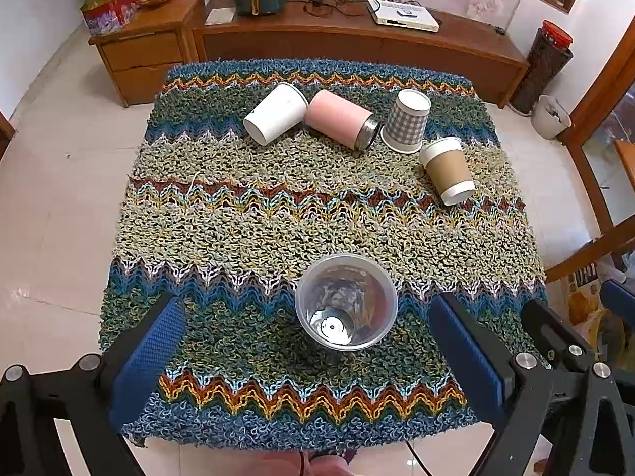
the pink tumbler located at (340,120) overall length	11 cm.
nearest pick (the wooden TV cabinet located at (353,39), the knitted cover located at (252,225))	The knitted cover.
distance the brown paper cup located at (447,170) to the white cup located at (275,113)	26 cm.
